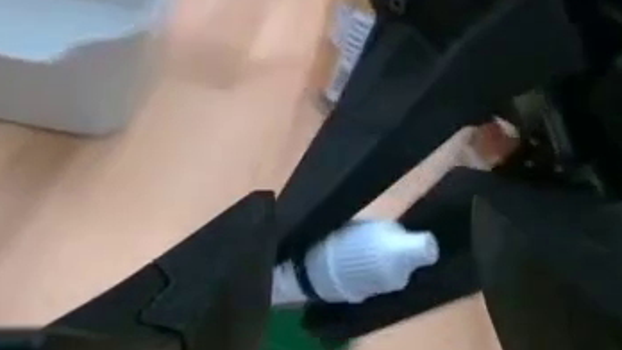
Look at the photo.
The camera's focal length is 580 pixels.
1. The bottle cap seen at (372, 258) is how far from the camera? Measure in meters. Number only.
0.120
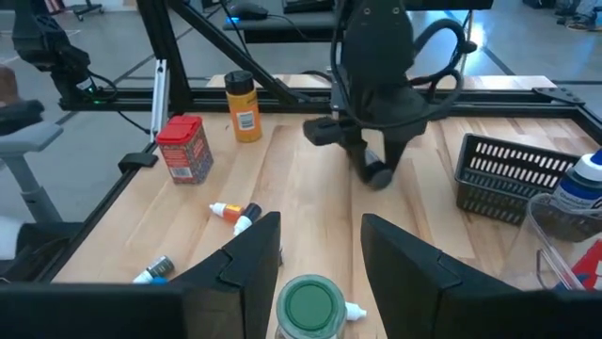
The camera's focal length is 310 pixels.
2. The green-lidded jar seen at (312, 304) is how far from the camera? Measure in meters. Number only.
0.195
